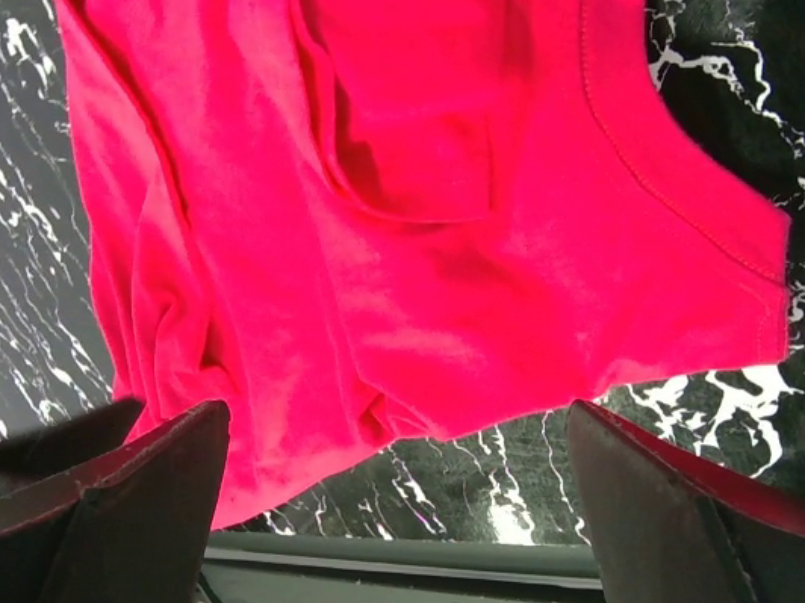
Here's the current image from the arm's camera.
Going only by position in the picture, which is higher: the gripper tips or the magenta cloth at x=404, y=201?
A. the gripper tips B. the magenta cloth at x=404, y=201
B.
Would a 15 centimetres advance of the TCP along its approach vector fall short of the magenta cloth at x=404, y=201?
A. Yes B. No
B.
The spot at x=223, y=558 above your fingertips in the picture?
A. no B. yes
A.
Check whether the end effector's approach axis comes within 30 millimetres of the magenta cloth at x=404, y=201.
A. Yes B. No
A.
